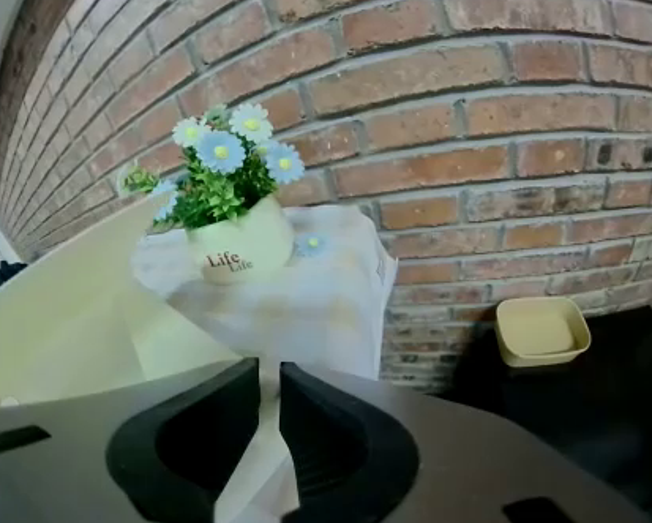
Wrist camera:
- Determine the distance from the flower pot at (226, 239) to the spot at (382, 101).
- roughly 242 millimetres
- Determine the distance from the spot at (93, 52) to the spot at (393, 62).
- roughly 504 millimetres
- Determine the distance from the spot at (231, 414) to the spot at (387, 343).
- roughly 528 millimetres
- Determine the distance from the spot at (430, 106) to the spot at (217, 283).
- roughly 332 millimetres
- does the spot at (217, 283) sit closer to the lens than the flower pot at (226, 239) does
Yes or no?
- no
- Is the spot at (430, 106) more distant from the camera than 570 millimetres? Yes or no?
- no
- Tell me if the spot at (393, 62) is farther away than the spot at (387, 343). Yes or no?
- no
